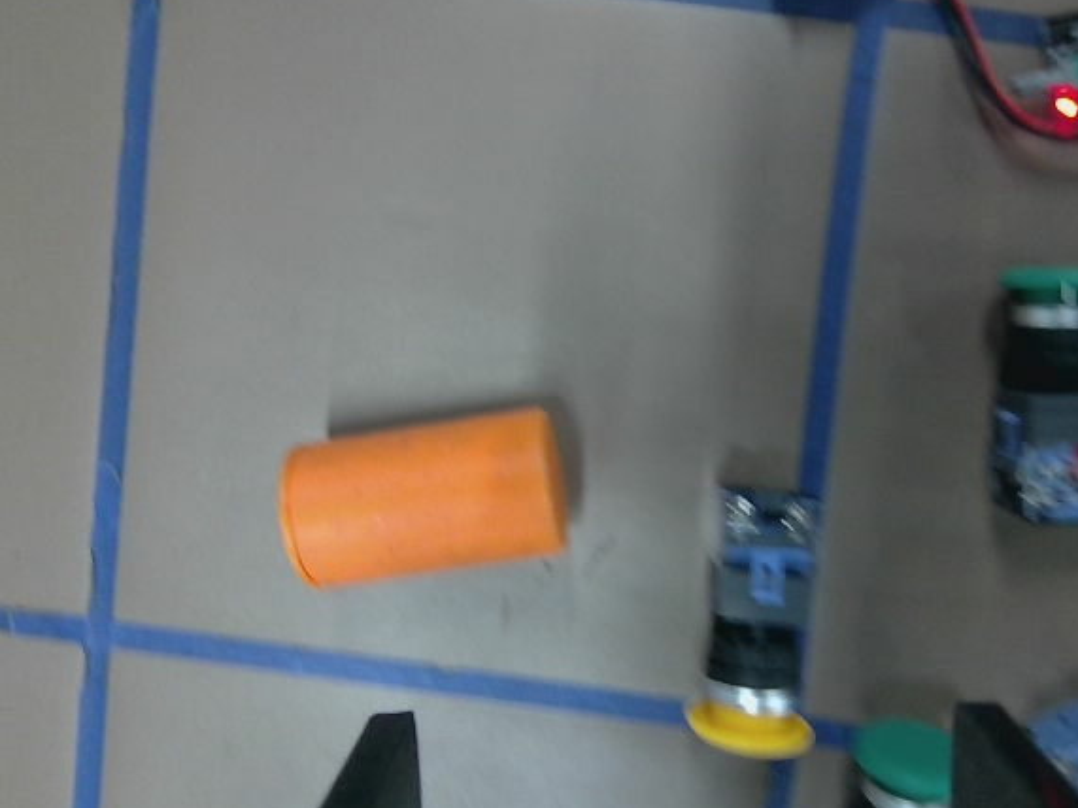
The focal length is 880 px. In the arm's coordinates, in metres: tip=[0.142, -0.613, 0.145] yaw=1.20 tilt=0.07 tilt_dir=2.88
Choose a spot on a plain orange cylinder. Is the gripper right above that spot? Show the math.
Plain orange cylinder: at (467, 491)
Where the gripper would land: (652, 563)
Offset right in the image ≈ -0.055 m
Offset up in the image ≈ 0.032 m
Image right, in the arm's axes = (cos(yaw), sin(yaw)) = (cos(1.20), sin(1.20)) = (0.362, 0.932)
Image up, in the arm's axes = (-sin(yaw), cos(yaw)) = (-0.932, 0.362)
Move = offset right × image right + offset up × image up = -0.055 × (0.362, 0.932) + 0.032 × (-0.932, 0.362) = (-0.050, -0.040) m
New position = tip + move = (0.142, -0.613) + (-0.050, -0.040) = (0.092, -0.653) m
Length of the move = √((-0.050)² + (-0.040)²) = 0.064 m
Lined up (within 0.02 m)? 0.064 ≥ 0.02, so no
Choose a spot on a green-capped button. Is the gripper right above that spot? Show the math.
Green-capped button: at (903, 756)
Where the gripper would land: (652, 563)
Offset right in the image ≈ 0.076 m
Offset up in the image ≈ -0.055 m
Image right, in the arm's axes = (cos(yaw), sin(yaw)) = (cos(1.20), sin(1.20)) = (0.362, 0.932)
Image up, in the arm's axes = (-sin(yaw), cos(yaw)) = (-0.932, 0.362)
Move = offset right × image right + offset up × image up = 0.076 × (0.362, 0.932) + (-0.055) × (-0.932, 0.362) = (0.079, 0.051) m
New position = tip + move = (0.142, -0.613) + (0.079, 0.051) = (0.221, -0.562) m
Length of the move = √(0.079² + 0.051²) = 0.094 m
Lined up (within 0.02 m)? 0.094 ≥ 0.02, so no
